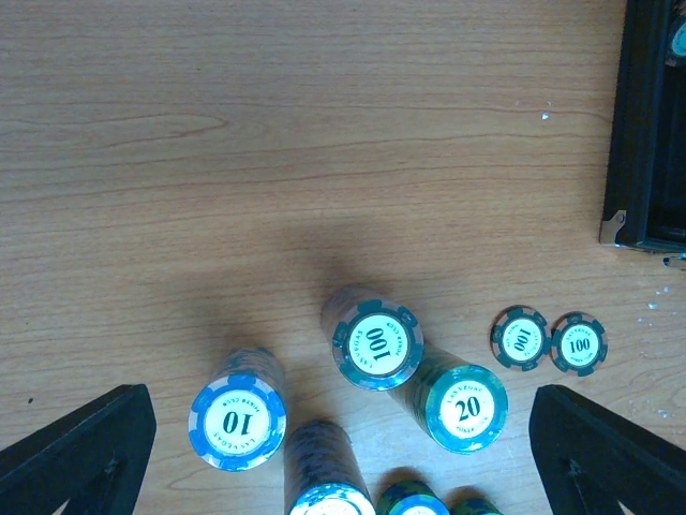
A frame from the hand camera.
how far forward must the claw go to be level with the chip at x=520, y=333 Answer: 14.5 cm.
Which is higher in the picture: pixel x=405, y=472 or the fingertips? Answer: The fingertips.
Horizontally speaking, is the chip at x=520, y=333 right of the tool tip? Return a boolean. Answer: True
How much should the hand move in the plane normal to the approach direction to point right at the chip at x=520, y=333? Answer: 11.1 cm to the right and 7.9 cm down.
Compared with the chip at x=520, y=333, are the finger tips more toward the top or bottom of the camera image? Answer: Bottom.
